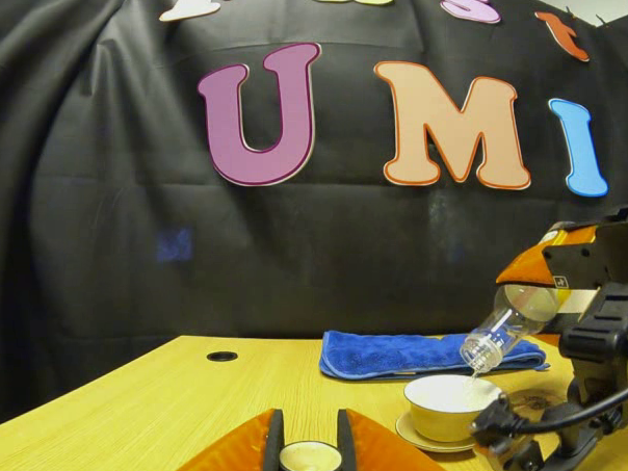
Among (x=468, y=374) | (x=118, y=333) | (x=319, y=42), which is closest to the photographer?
(x=468, y=374)

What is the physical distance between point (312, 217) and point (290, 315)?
0.727 feet

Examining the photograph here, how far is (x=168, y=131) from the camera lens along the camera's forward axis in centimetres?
65.2

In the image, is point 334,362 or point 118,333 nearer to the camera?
point 334,362

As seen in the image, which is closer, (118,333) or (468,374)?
(468,374)

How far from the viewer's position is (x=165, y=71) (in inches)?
26.02

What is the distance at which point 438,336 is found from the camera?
621 millimetres

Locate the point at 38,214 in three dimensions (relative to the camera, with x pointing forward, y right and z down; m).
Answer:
(0.501, -0.550, -0.067)

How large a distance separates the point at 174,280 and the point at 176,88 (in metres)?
0.495

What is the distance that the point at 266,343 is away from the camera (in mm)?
615

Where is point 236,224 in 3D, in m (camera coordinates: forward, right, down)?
(0.642, -0.152, -0.027)

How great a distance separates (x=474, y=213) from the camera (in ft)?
2.036

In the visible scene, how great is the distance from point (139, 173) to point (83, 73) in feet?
1.166

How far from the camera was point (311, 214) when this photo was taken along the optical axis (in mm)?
636

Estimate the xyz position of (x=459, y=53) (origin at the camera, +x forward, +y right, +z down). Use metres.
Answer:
(0.631, 0.342, -0.505)

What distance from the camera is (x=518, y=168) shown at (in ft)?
2.014

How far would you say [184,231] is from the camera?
2.105 feet

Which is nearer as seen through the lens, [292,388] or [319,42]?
[292,388]

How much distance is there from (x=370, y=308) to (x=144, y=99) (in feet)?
2.413

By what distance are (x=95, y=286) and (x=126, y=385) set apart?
1.033 feet

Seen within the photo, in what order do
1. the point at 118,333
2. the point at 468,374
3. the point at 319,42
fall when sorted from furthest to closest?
the point at 319,42 → the point at 118,333 → the point at 468,374

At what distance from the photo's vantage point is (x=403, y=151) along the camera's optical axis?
2.006 ft

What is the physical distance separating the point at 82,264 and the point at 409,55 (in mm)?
860
